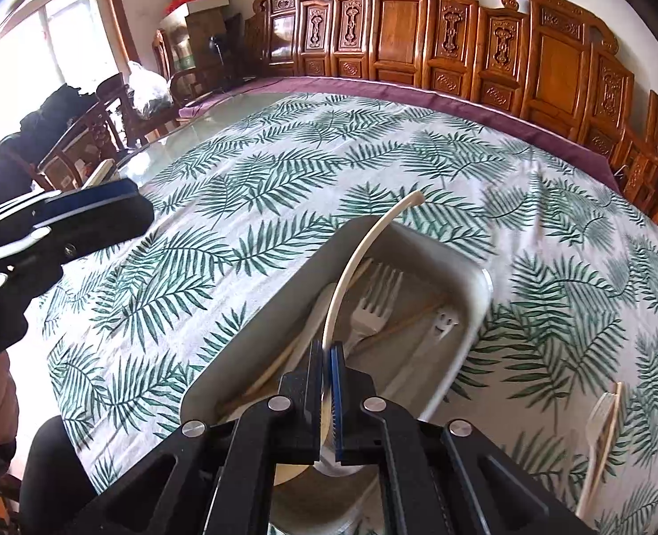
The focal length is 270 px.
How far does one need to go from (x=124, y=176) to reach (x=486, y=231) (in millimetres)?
728

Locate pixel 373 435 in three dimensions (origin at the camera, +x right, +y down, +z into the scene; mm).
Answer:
(13, 48, 68)

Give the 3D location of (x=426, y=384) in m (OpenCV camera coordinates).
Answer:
(0.072, 0.084, 0.178)

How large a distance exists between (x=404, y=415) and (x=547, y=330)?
0.693ft

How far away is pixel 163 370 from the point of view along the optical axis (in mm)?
203

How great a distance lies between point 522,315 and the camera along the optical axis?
0.656ft

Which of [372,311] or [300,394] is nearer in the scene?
[300,394]

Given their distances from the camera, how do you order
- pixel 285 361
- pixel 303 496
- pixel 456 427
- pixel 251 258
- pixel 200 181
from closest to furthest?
pixel 456 427 → pixel 303 496 → pixel 285 361 → pixel 251 258 → pixel 200 181

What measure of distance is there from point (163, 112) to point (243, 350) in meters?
1.77

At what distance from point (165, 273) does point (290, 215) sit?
162 millimetres

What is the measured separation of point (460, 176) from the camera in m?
0.33

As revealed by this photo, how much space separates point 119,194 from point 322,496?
0.22 m

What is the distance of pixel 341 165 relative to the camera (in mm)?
365

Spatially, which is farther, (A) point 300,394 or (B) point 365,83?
(B) point 365,83

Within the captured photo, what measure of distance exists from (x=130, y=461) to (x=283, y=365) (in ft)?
0.58

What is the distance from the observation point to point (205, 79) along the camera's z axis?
1232 millimetres

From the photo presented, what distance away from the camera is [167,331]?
0.23m

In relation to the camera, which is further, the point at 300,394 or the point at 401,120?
the point at 401,120

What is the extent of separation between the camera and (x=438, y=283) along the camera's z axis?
0.21 meters

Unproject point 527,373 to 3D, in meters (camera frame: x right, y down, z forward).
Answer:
(0.163, 0.083, 0.168)

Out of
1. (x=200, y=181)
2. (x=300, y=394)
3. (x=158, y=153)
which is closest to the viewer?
(x=300, y=394)

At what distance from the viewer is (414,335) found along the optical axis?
0.663ft

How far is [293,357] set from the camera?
0.20 metres
